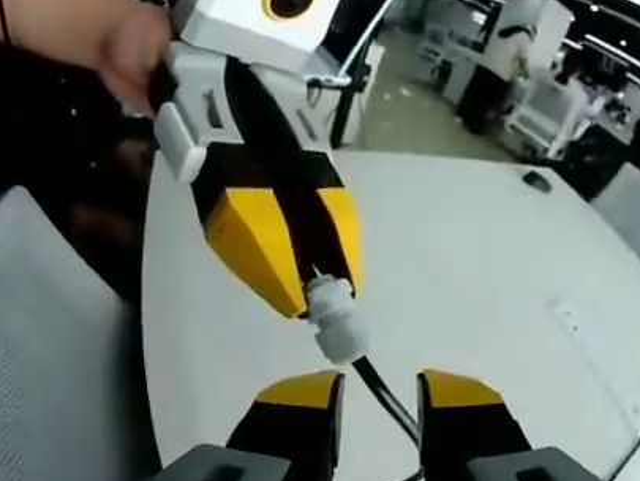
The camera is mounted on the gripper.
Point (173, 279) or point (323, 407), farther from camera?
Point (173, 279).
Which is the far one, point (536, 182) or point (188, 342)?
Point (536, 182).
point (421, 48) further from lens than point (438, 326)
Yes.
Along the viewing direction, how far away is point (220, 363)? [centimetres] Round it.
31cm.
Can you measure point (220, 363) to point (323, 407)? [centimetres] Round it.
26cm.
